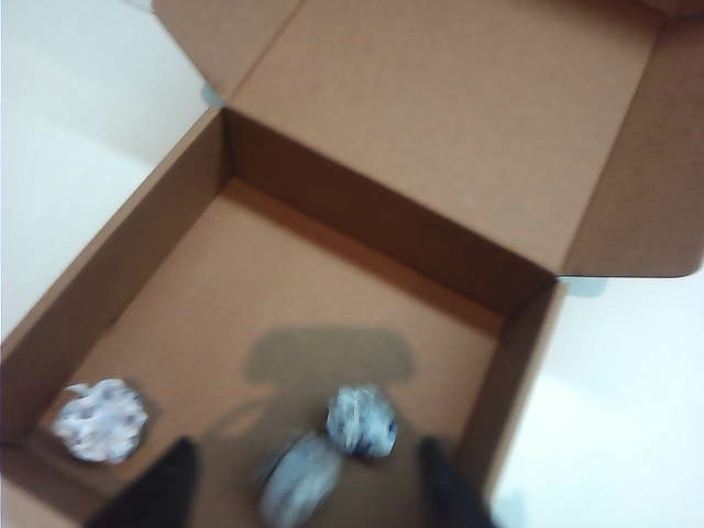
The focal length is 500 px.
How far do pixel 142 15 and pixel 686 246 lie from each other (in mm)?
369

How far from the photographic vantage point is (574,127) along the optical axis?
276 mm

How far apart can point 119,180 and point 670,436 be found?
0.354 m

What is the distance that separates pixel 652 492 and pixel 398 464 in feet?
0.457

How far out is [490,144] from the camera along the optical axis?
0.883 ft

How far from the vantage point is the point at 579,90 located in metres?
0.283

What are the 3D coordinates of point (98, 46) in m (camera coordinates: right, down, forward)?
(-0.177, -0.147, 0.343)

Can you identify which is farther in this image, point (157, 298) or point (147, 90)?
point (147, 90)

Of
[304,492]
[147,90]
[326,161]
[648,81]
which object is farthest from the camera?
[147,90]

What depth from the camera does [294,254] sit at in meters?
0.298

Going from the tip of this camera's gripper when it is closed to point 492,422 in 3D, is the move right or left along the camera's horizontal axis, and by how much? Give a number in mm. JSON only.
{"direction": "right", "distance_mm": 71}

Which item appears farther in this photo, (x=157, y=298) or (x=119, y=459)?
(x=157, y=298)

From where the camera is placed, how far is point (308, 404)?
0.265 metres

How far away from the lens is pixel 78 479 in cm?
23.9

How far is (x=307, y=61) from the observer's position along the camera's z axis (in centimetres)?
27.8

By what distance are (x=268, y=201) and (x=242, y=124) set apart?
0.056 m

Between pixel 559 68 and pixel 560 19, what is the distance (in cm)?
3.5

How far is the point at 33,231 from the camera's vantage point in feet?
0.936

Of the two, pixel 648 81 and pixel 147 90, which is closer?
pixel 648 81

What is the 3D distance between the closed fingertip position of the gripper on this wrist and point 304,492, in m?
0.142

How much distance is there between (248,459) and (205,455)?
0.021 metres

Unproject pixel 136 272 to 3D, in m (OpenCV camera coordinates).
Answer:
(-0.117, 0.005, 0.266)

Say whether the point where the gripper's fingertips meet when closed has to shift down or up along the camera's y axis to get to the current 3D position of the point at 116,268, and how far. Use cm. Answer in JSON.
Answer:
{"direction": "up", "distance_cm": 3.4}

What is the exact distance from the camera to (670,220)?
0.759ft

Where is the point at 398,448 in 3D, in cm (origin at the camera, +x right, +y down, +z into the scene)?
(2.1, 9.7, 26.1)

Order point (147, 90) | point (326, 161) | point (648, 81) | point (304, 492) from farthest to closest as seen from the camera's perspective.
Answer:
point (147, 90) → point (648, 81) → point (326, 161) → point (304, 492)

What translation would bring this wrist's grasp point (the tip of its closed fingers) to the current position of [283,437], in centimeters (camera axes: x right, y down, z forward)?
(-3.0, 5.2, 16.1)
